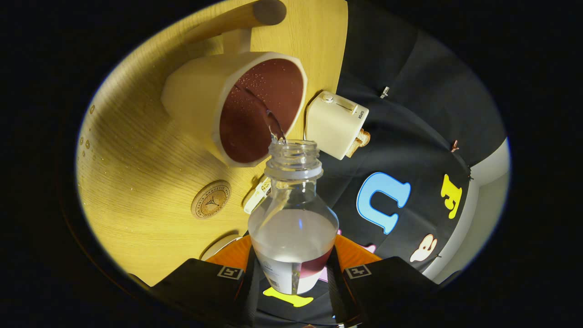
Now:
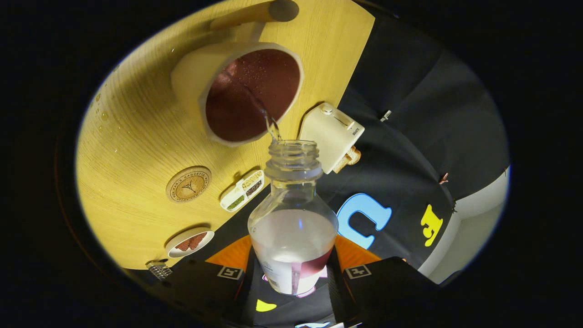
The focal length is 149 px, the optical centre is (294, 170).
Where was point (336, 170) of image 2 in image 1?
[349, 155]
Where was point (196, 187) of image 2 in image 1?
[218, 201]
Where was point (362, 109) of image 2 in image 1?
[360, 90]
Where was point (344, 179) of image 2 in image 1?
[358, 161]
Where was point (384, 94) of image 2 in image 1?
[377, 70]
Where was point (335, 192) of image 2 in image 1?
[352, 175]
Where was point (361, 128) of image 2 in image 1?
[366, 110]
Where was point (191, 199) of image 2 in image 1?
[216, 212]
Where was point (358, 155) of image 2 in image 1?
[367, 136]
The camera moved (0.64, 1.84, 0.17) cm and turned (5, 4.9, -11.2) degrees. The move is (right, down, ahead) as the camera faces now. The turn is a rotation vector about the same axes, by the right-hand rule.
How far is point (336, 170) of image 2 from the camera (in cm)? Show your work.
Same point in image 1: (349, 155)
Lens distortion: small
Corrected for the turn = (349, 155) rotated by (-5, -4.9, 11.2) degrees = (335, 178)
Disparity in y = 178 - 170 = 8 px, too small to triangulate
Depth: about 51.3 cm
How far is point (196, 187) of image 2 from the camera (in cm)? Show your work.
Same point in image 1: (218, 201)
Lens distortion: too large to triangulate
Depth: about 21.6 cm
